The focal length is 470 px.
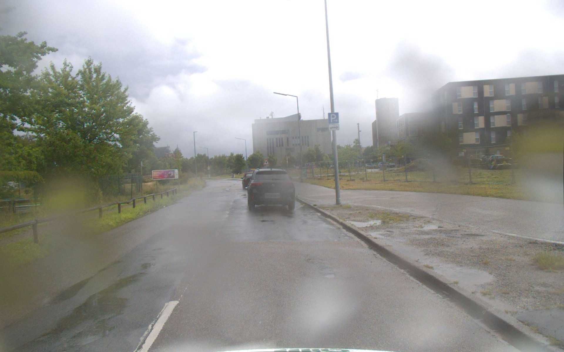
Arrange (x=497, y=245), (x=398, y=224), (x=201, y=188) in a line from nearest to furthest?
1. (x=497, y=245)
2. (x=398, y=224)
3. (x=201, y=188)

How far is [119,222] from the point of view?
15231 millimetres

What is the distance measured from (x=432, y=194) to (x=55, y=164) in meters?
18.2

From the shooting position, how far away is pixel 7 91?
17571 mm

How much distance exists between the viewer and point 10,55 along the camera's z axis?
56.4 ft

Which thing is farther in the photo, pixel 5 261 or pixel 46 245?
pixel 46 245

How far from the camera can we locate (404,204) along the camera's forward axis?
15361mm

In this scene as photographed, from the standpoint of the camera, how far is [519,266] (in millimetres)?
6531

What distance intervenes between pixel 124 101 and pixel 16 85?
18847 millimetres

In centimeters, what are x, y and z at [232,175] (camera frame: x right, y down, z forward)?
(-195, 7, 1703)

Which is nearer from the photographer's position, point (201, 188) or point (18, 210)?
point (18, 210)

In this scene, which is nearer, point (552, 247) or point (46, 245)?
point (552, 247)

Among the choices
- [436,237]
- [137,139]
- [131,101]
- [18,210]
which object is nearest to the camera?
[436,237]

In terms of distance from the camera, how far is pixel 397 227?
11.1 metres

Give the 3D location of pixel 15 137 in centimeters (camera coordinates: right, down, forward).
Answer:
(-1198, -149, 2094)

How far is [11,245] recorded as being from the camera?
10446 mm

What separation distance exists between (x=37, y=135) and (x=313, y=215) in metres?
23.7

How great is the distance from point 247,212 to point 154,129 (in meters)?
29.1

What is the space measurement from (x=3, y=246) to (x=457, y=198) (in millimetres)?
13021

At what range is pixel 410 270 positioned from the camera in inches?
284

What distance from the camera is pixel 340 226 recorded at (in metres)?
12.2

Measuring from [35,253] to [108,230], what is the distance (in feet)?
13.6

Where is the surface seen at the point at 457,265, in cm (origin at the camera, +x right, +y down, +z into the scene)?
(250, 129, 692)
